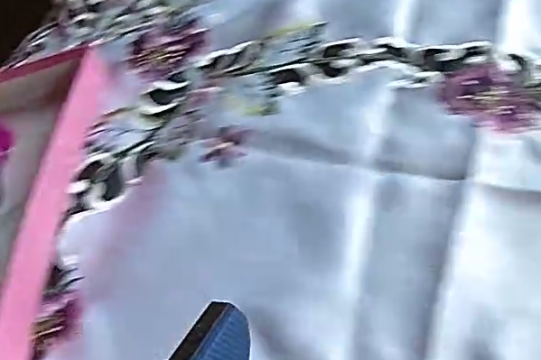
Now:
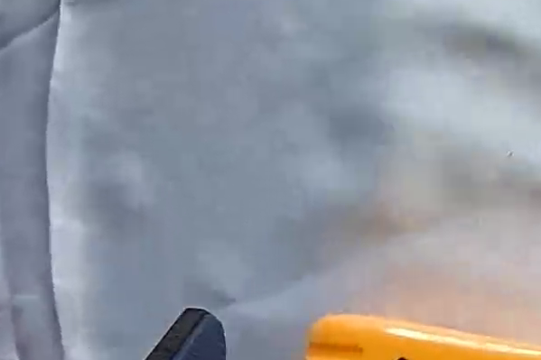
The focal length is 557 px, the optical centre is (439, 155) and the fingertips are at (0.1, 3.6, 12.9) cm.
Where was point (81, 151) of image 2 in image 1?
[468, 315]
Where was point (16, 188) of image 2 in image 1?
[383, 306]
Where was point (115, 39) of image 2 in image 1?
[515, 240]
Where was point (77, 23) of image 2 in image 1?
[482, 206]
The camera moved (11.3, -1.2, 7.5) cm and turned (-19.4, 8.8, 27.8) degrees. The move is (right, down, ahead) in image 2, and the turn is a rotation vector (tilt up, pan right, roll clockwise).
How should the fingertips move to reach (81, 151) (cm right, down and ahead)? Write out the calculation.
In image 1: (468, 315)
Lens distortion: too large to triangulate
Depth by eye: about 16.2 cm
Right of the camera: about -12.2 cm
Down from the camera: about -0.2 cm
From the fingertips = (right, down, depth) - fingertips = (-12.2, -0.2, 16.2) - (0.1, 3.6, 12.9) = (-12.3, -3.8, 3.3) cm
Between the fingers? no
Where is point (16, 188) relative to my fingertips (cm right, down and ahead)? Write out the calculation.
In image 1: (383, 306)
Lens distortion: too large to triangulate
Depth by eye: about 16.1 cm
Right of the camera: about -15.6 cm
Down from the camera: about 1.2 cm
From the fingertips = (right, down, depth) - fingertips = (-15.6, 1.2, 16.1) - (0.1, 3.6, 12.9) = (-15.7, -2.4, 3.2) cm
Between the fingers? no
